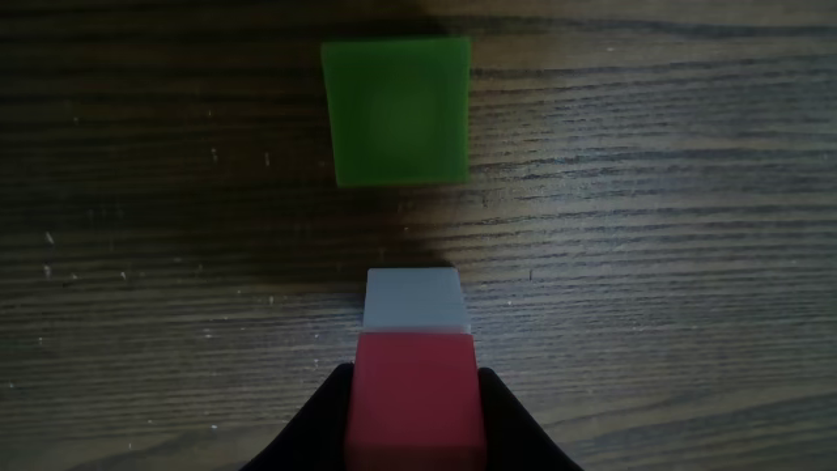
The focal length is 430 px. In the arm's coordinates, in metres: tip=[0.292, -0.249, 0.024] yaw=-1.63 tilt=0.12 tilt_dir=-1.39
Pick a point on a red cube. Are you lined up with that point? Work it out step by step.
Red cube: at (413, 431)
Where the gripper would land: (404, 304)
Error right in the image ≈ 0.000 m
Error up in the image ≈ 0.010 m (measured in the arm's xy plane; from this camera angle, the point appears below the landing spot)
Image right, in the arm's axes = (cos(yaw), sin(yaw)) = (cos(-1.63), sin(-1.63)) = (-0.059, -0.998)
Image up, in the arm's axes = (-sin(yaw), cos(yaw)) = (0.998, -0.059)
Move = error right * image right + error up * image up = 0.000 * (-0.059, -0.998) + 0.010 * (0.998, -0.059) = (0.010, -0.001) m
Goal = tip + move = (0.292, -0.249) + (0.010, -0.001) = (0.302, -0.250) m
Distance to move = sqrt(0.010^2 + (-0.001)^2) = 0.010 m
Lined up (within 0.02 m)? 0.010 < 0.02, so yes
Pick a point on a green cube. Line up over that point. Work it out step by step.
Green cube: at (396, 79)
Where the gripper would land: (404, 304)
Error right in the image ≈ -0.001 m
Error up in the image ≈ 0.066 m
Image right, in the arm's axes = (cos(yaw), sin(yaw)) = (cos(-1.63), sin(-1.63)) = (-0.059, -0.998)
Image up, in the arm's axes = (-sin(yaw), cos(yaw)) = (0.998, -0.059)
Move = error right * image right + error up * image up = -0.001 * (-0.059, -0.998) + 0.066 * (0.998, -0.059) = (0.066, -0.003) m
Goal = tip + move = (0.292, -0.249) + (0.066, -0.003) = (0.358, -0.252) m
Distance to move = sqrt(0.066^2 + (-0.003)^2) = 0.066 m
Already lined up (within 0.02 m)? 0.066 >= 0.02, so no
